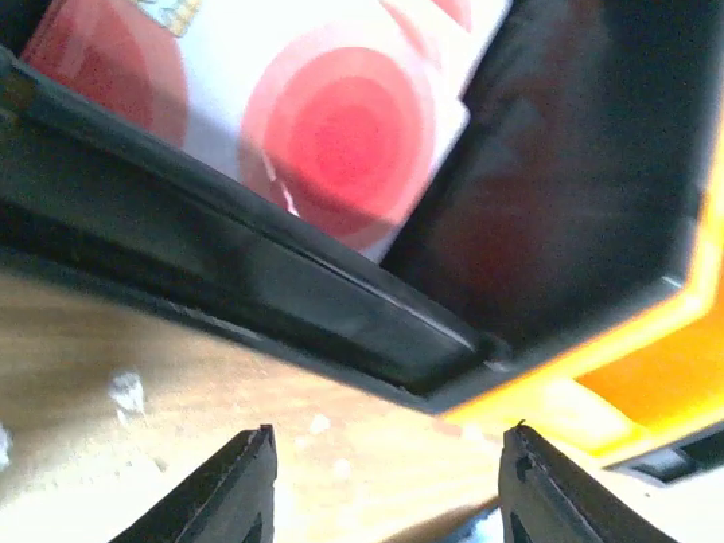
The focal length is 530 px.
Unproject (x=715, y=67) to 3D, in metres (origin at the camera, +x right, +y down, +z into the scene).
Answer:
(0.074, -0.043, 0.107)

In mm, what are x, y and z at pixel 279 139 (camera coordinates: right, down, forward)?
(-17, -27, 109)

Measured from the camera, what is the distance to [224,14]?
93 millimetres

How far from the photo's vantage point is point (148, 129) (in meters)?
0.094

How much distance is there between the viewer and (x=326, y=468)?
147 millimetres

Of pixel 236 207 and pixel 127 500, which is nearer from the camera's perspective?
pixel 236 207

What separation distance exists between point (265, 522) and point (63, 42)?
0.281 ft

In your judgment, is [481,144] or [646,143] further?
[481,144]

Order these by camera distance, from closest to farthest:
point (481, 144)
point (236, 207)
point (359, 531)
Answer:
1. point (236, 207)
2. point (481, 144)
3. point (359, 531)

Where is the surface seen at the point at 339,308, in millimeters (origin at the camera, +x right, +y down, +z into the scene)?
(-4, 6, 88)

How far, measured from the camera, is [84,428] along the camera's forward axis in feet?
0.332

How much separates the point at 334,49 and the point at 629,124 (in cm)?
6.6

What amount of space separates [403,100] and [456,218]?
0.032 meters

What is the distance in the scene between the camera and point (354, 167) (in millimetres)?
122

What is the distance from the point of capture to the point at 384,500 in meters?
0.166

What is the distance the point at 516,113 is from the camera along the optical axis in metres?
0.135

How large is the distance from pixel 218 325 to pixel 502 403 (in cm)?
7.4

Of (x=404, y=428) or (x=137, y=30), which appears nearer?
(x=137, y=30)

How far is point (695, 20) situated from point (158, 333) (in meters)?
0.134

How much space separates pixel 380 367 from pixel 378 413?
0.189 feet

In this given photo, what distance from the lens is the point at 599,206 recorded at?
111mm

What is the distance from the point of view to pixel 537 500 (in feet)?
0.248

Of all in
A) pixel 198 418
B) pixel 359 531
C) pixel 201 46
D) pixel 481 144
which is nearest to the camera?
pixel 201 46
